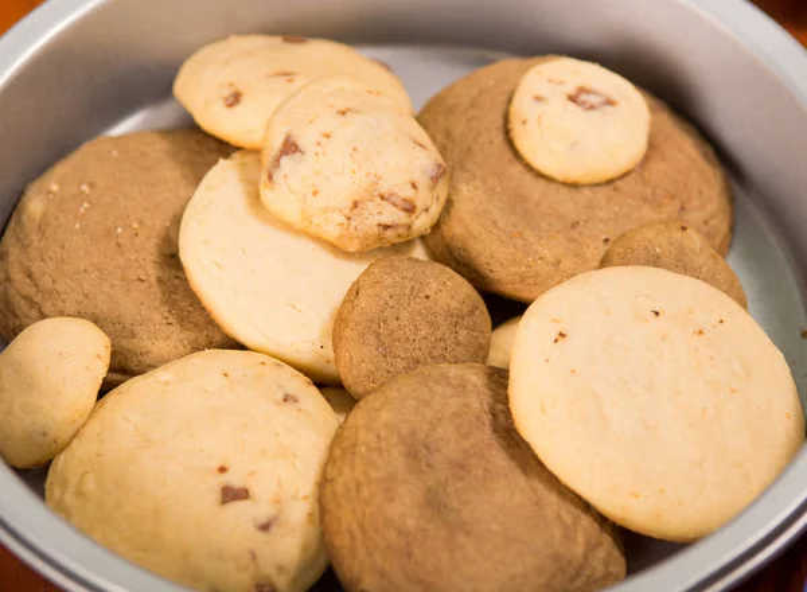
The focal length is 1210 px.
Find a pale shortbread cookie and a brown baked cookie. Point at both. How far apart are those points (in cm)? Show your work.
Pale shortbread cookie: at (652, 398), depth ~ 28.1 cm
Brown baked cookie: at (545, 210), depth ~ 33.3 cm
Offset in the image plane ~ 5.1 cm
Depth offset = 33.3 - 28.1 = 5.2 cm
Distance = sqrt(offset in the image plane**2 + depth offset**2) = sqrt(5.1**2 + 5.2**2) = 7.3 cm
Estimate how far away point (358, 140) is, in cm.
31.3
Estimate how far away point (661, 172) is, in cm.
34.1
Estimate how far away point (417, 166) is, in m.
0.317
